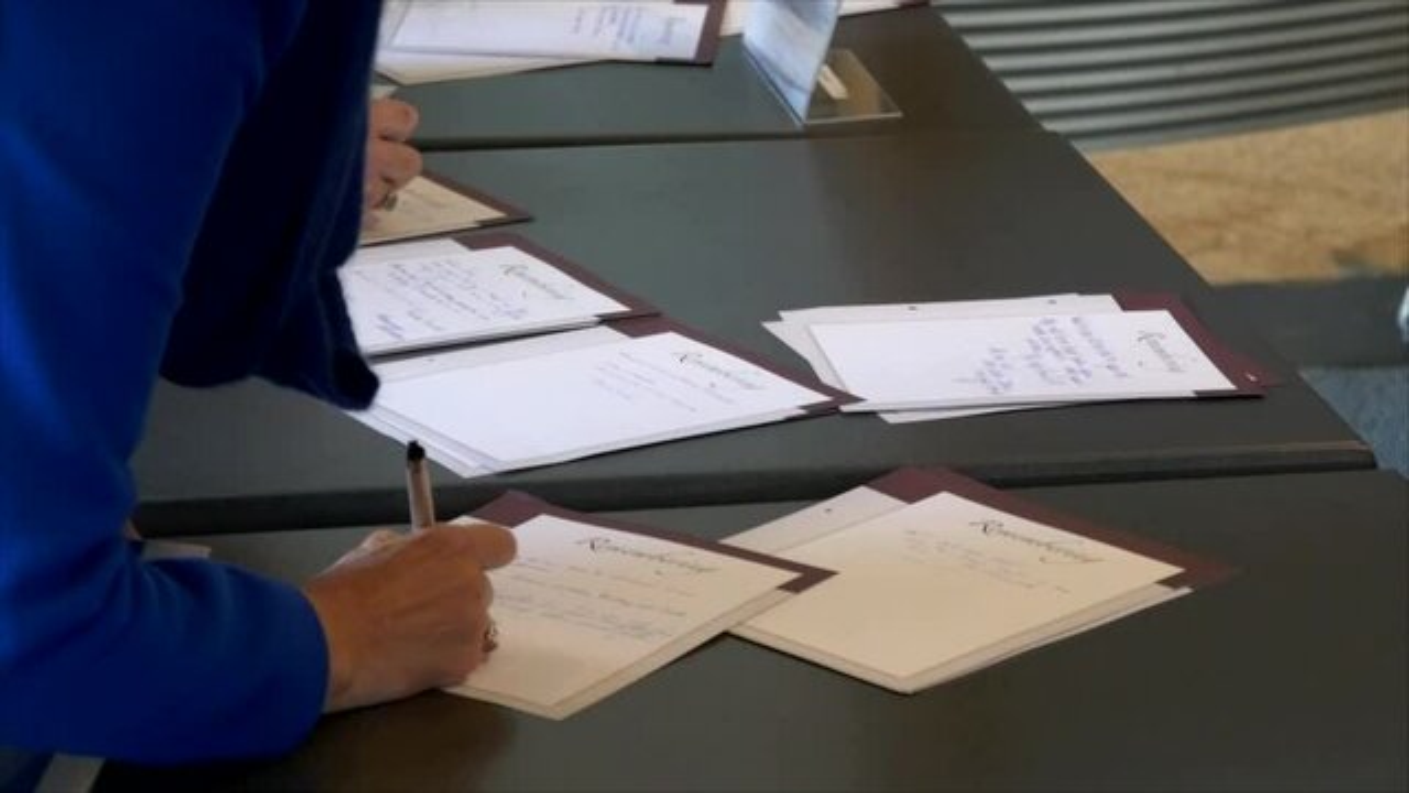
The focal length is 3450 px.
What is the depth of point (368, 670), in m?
1.766
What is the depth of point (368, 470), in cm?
205.5
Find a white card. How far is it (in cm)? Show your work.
Position in the image: (593, 399)
Edges: (377, 408), (826, 395)
Size in the image = √((826 − 377)² + (408 − 395)²) = 449 px
True size ≈ 28.0 cm
Distance from the camera = focal length × true size / size in the image = 3450 × 28.0 / 449 = 215.1 cm
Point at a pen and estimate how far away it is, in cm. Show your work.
Position in the image: (428, 512)
Edges: (406, 448), (492, 650)
Size in the image = √((492 − 406)² + (650 − 448)²) = 220 px
True size ≈ 12.0 cm
Distance from the camera = focal length × true size / size in the image = 3450 × 12.0 / 220 = 188.2 cm
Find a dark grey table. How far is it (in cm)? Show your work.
Position in the image: (734, 285)
Edges: (161, 399), (1200, 285)
Size in the image = √((1200 − 161)² + (399 − 285)²) = 1045 px
True size ≈ 72.3 cm
Distance from the camera = focal length × true size / size in the image = 3450 × 72.3 / 1045 = 238.7 cm
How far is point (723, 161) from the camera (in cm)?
264.8
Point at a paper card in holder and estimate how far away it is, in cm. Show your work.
Position in the image: (954, 580)
Edges: (725, 540), (1227, 571)
Size in the image = √((1227 − 725)² + (571 − 540)²) = 503 px
True size ≈ 28.0 cm
Distance from the camera = focal length × true size / size in the image = 3450 × 28.0 / 503 = 192.0 cm
